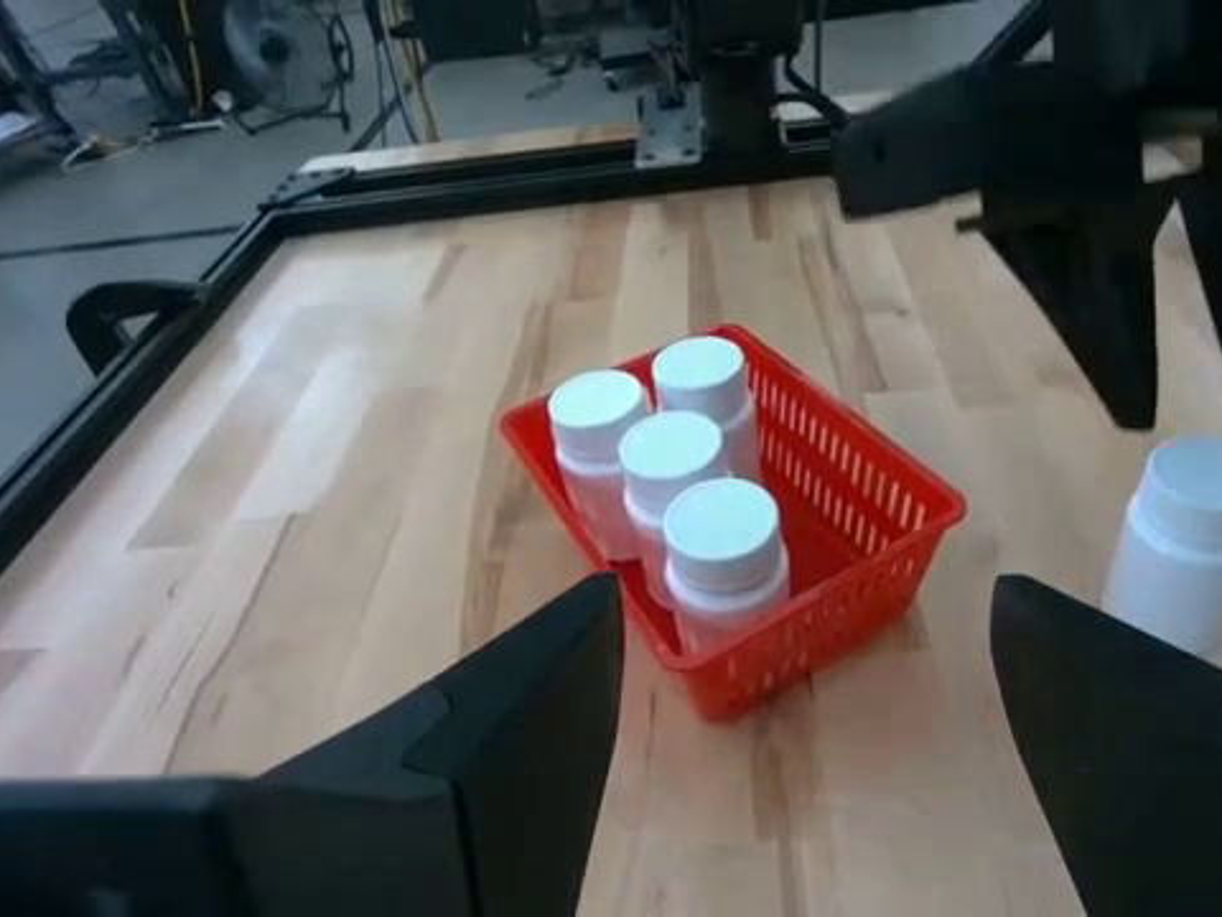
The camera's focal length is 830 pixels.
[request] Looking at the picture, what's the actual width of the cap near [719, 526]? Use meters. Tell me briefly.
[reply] Edge to edge, the cap near [719, 526] spans 0.034 meters.
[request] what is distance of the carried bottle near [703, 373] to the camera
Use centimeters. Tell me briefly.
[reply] In this image, the depth of the carried bottle near [703, 373] is roughly 31.2 centimeters.
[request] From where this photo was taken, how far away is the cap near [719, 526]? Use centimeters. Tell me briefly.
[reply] Relative to the camera, the cap near [719, 526] sits at a depth of 24.9 centimeters.
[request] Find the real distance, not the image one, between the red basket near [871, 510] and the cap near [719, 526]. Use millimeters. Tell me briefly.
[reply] As the crow flies, the red basket near [871, 510] to the cap near [719, 526] is 85 millimeters.
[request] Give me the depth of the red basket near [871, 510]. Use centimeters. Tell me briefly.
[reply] Seen from the camera, the red basket near [871, 510] lies at a depth of 31.2 centimeters.
